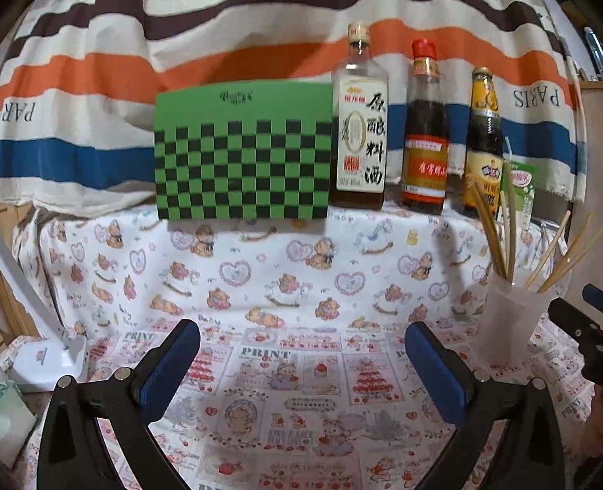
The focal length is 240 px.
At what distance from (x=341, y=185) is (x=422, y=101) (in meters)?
0.166

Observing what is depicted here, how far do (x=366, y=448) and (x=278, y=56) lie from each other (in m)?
0.450

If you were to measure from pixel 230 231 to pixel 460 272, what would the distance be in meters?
0.302

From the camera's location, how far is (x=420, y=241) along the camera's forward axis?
0.265 metres

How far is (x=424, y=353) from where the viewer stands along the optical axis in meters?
0.084

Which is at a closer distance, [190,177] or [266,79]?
[190,177]

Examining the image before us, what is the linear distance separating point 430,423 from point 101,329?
18.45 inches

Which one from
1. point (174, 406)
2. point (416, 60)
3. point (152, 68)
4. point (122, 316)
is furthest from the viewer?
point (122, 316)

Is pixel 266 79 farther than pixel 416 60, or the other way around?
pixel 266 79

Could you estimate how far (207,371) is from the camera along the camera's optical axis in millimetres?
210

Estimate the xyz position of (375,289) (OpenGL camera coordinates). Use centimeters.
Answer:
(9.0, -5.5, -28.5)

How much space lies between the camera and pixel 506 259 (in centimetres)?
23.6

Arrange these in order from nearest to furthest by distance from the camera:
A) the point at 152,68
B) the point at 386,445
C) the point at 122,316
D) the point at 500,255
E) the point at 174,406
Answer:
the point at 386,445 → the point at 174,406 → the point at 500,255 → the point at 152,68 → the point at 122,316

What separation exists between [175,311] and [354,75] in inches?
14.42

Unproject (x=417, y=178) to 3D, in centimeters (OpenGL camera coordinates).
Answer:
(14.9, 8.6, -27.9)

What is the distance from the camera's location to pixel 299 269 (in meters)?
0.272

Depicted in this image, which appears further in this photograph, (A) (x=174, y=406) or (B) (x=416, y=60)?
(B) (x=416, y=60)

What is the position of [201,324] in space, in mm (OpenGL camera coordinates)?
(-128, -102, -283)

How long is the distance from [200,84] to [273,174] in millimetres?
178

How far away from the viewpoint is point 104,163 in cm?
23.1

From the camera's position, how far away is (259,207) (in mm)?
224

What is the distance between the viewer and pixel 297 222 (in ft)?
0.825

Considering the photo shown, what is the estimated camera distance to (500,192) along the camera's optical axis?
266 mm
